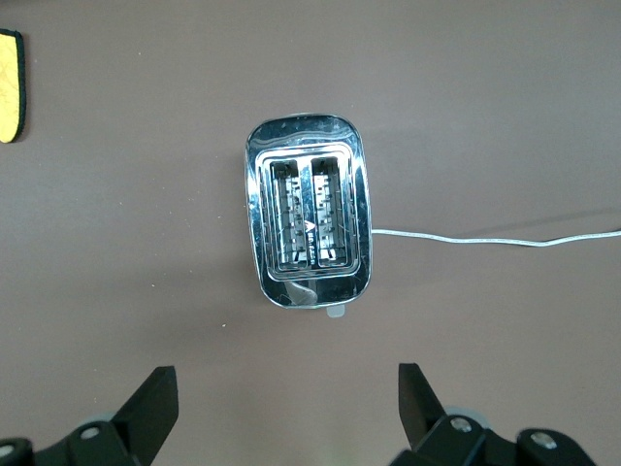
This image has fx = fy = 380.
- The point at 513,56 from the point at 233,183, distance? Report lengths in inches.
- 20.6 in
- What is the depth value of the point at 299,422? Report lengths in inches.
- 27.2 in
- What is the depth value of the point at 233,183? Report lengths in inches.
- 25.5 in
- Guess how far the point at 46,393 is from the lens. Report lengths in inches.
- 26.8 in
- what depth is the point at 364,337 at
Report lengths in inches.
- 26.6 in
